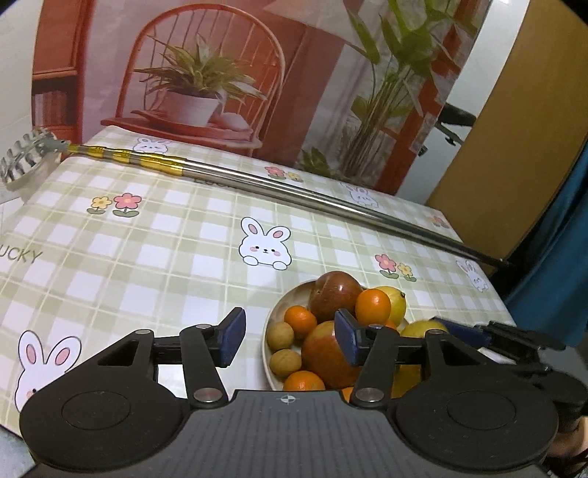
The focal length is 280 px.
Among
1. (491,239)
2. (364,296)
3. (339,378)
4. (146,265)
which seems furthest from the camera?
(491,239)

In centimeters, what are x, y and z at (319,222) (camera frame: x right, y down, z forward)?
(5.0, -4.3, 44.7)

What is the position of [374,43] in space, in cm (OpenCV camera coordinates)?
(22.4, -53.0, 54.0)

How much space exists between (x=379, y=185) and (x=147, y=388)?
2.954 ft

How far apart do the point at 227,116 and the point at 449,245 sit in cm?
62.1

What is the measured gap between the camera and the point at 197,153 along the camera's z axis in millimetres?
490

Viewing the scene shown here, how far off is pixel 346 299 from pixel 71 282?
0.283 m

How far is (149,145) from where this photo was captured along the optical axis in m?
0.458

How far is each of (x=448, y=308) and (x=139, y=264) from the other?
45.4 centimetres

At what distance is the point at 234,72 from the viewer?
55.9 centimetres

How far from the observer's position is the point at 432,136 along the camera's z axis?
0.942m

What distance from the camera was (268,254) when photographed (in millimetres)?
351

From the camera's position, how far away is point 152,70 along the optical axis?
1.651 ft

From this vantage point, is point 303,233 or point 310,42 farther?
point 310,42

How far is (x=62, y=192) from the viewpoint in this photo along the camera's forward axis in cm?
29.1

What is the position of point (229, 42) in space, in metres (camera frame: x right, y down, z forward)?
(-0.139, -0.483, 0.500)

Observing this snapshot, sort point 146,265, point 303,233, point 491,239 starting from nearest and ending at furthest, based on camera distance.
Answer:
point 146,265 < point 303,233 < point 491,239

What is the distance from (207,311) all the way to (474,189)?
0.741m

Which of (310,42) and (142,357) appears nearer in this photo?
(142,357)

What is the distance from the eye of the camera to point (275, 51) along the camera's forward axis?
53.6 centimetres

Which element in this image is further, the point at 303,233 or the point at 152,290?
the point at 303,233

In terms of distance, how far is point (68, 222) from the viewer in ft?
0.865

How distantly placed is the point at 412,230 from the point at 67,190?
60.6cm
